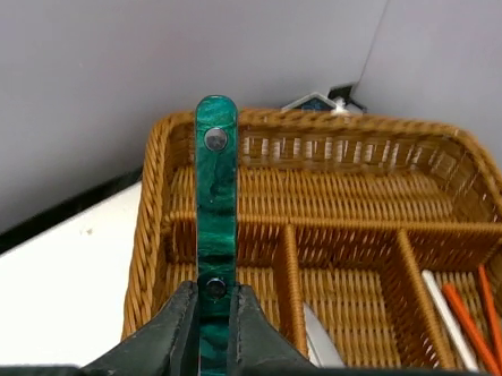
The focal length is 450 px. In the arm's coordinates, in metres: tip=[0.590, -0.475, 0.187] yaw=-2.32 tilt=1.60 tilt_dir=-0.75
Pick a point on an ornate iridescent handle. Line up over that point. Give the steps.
Ornate iridescent handle: at (215, 118)
Spot straight below the gripper: (217, 294)
Offset right in the picture ≈ -0.004 m
Offset up in the picture ≈ 0.021 m
Picture right, in the arm's axes = (cos(yaw), sin(yaw)) = (cos(-2.32), sin(-2.32)) = (-0.681, -0.732)
Picture up, in the arm's axes = (-sin(yaw), cos(yaw)) = (0.732, -0.681)
Move = offset right · picture right + offset up · picture up = -0.004 · (-0.681, -0.732) + 0.021 · (0.732, -0.681) = (0.018, -0.011) m
Goal = tip + move = (0.590, -0.475) + (0.018, -0.011) = (0.608, -0.486) m
Distance to move = √(0.018² + (-0.011)²) = 0.021 m
Lined up before moving (within 0.02 m)? 0.021 ≥ 0.02, so no
